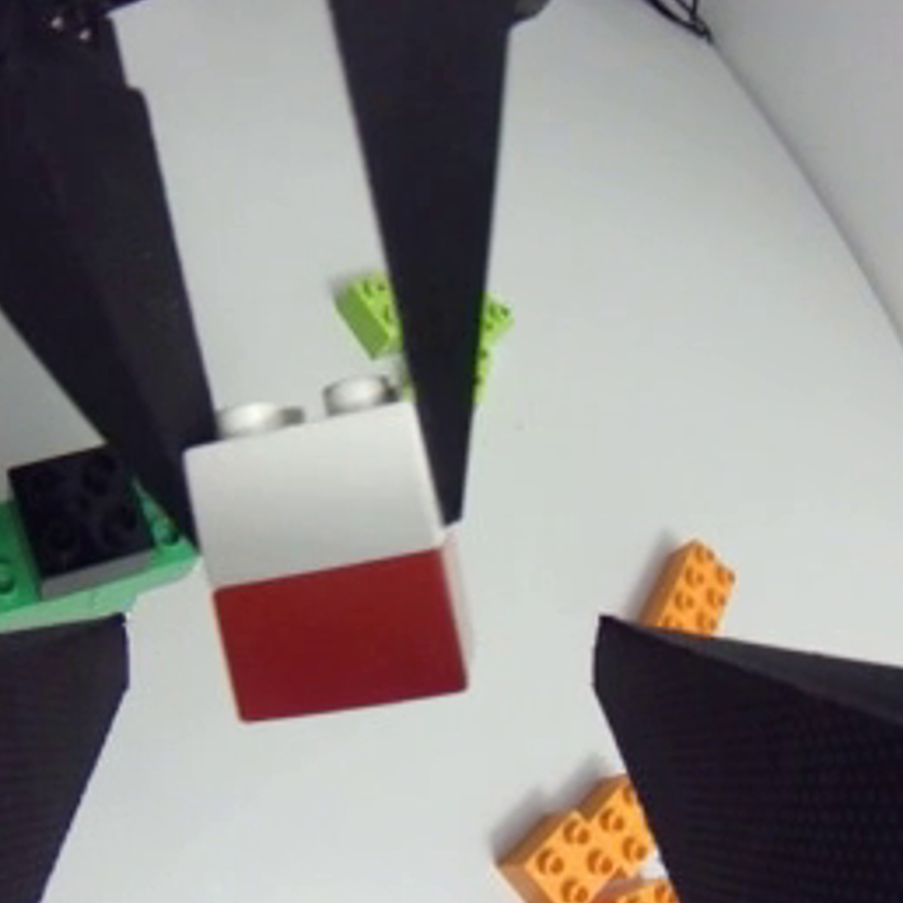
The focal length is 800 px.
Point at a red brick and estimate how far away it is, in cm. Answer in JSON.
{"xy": [337, 631], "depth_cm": 10.1}
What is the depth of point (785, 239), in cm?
62.2
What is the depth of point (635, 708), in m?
0.100
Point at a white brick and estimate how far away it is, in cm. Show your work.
Position in the image: (309, 491)
Edges: (196, 523), (425, 472)
Size in pixels = √((425 − 196)² + (523 − 472)²) = 235 px
Real size ≈ 3.1 cm
Distance = focal length × real size ÷ size in pixels = 800 × 3.1 ÷ 235 = 10.6 cm
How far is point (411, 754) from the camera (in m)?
0.271
